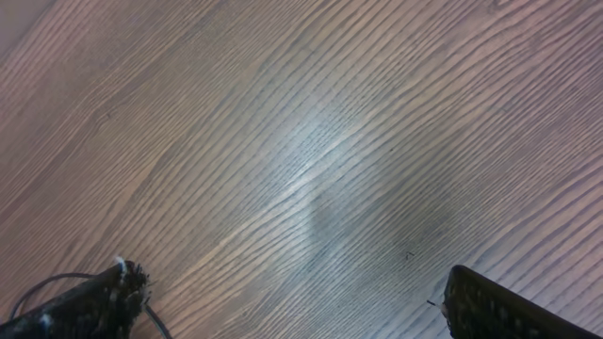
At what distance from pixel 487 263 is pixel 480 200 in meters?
0.059

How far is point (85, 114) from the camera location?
36.8 centimetres

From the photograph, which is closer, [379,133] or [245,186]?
[379,133]

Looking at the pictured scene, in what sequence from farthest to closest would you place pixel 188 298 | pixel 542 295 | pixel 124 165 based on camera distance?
pixel 124 165, pixel 188 298, pixel 542 295

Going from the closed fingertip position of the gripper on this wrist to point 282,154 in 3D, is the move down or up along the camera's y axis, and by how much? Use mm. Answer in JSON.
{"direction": "up", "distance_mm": 49}

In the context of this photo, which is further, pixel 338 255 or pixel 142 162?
pixel 142 162

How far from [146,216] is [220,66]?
0.619ft

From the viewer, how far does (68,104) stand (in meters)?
0.373

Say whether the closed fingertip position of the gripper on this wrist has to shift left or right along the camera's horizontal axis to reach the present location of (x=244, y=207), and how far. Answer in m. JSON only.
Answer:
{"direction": "left", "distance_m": 0.058}

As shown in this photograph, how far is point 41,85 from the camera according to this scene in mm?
381

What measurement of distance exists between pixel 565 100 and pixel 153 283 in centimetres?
45.5

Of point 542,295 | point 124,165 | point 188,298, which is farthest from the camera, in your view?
point 124,165

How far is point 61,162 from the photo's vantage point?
0.371 metres

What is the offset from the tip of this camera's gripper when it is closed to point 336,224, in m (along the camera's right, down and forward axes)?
(0.038, 0.022, 0.213)

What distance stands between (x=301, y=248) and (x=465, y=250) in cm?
15.6

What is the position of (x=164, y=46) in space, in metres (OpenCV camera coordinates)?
(-0.156, -0.141, 0.352)

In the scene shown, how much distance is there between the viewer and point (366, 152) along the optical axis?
30.6cm

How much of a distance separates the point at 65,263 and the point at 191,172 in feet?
0.645

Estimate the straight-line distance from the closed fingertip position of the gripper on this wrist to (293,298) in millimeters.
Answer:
239

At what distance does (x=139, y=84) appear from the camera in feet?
1.167

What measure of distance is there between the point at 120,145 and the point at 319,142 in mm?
235

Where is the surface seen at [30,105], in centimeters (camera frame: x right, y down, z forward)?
(-33.9, -7.9, 38.3)

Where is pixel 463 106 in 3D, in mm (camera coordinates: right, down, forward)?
(157, -59, 291)

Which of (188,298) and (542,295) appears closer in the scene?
(542,295)

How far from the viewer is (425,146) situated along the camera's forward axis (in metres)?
0.296

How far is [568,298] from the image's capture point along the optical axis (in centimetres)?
26.9

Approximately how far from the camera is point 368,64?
30.9 cm
